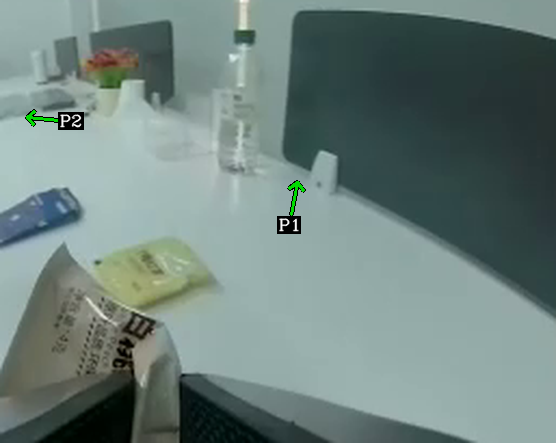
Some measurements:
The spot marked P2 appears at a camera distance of thirty inches.
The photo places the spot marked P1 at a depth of twenty-one inches.
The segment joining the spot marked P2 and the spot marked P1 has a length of thirty-three inches.
